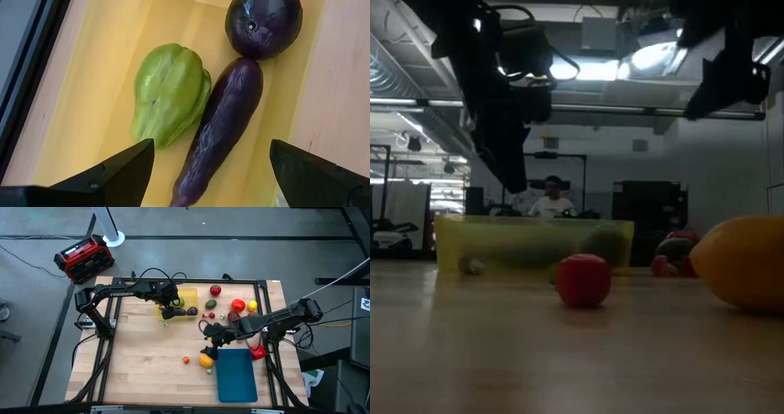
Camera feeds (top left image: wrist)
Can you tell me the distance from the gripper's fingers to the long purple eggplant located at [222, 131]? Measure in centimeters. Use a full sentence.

The gap between the jaw tips and the long purple eggplant located at [222, 131] is about 7.3 centimeters.

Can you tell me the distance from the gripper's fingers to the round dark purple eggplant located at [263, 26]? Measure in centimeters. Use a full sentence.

The gap between the jaw tips and the round dark purple eggplant located at [263, 26] is about 11.6 centimeters.

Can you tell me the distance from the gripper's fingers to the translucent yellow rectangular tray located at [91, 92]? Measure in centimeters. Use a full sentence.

The gap between the jaw tips and the translucent yellow rectangular tray located at [91, 92] is about 18.5 centimeters.

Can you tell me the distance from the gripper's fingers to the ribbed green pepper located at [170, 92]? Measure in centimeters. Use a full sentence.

The gap between the jaw tips and the ribbed green pepper located at [170, 92] is about 7.3 centimeters.

